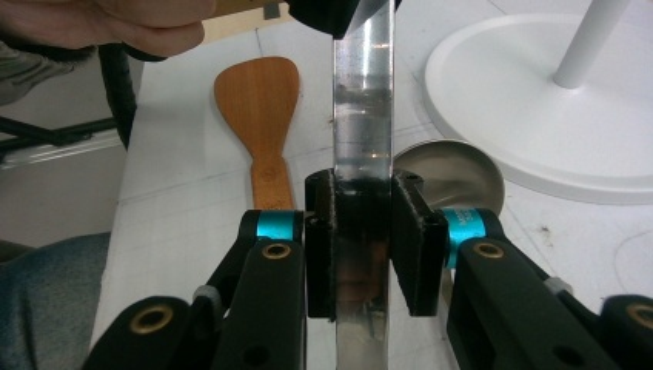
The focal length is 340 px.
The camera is 17.9 cm above the tabletop.
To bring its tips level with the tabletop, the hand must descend 8.6 cm.
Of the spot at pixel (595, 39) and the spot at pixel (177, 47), the spot at pixel (595, 39) is lower.
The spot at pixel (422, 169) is 5.0 cm above the tabletop.
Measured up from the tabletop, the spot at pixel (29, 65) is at 9.4 cm.
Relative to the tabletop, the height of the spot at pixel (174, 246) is 0.0 cm.
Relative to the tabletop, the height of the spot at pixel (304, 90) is 0.0 cm.
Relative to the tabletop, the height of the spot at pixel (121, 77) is 2.4 cm.
